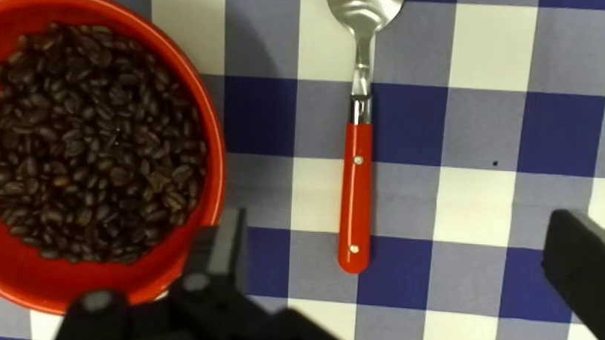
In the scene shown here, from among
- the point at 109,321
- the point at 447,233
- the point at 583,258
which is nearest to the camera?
the point at 109,321

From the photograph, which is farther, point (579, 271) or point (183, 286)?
point (579, 271)

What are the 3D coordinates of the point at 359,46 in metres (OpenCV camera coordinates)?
(0.030, -0.065, 0.286)

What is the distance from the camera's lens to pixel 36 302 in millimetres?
275

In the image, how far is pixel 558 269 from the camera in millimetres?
154

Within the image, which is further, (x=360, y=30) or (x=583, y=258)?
(x=360, y=30)

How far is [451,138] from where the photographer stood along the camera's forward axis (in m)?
0.30

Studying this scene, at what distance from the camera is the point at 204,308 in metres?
0.11

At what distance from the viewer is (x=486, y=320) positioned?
0.32 m

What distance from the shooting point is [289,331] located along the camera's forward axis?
0.10 meters

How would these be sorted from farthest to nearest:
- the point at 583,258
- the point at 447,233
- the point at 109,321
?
the point at 447,233 > the point at 583,258 > the point at 109,321

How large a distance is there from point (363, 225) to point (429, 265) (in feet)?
0.16

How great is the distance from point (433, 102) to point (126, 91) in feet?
0.54

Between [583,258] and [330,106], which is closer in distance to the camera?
[583,258]

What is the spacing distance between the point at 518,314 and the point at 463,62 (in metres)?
0.15

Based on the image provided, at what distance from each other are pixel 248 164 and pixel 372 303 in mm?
109

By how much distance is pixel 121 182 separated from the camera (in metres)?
0.31

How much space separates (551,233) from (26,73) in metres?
0.26

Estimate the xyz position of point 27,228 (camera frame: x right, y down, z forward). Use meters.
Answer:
(-0.152, 0.033, 0.300)

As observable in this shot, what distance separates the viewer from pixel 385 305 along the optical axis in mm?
321

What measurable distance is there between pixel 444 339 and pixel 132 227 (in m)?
0.19

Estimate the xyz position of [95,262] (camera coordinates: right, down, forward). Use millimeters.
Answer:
(-116, 52, 303)

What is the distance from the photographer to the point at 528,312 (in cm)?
31.5
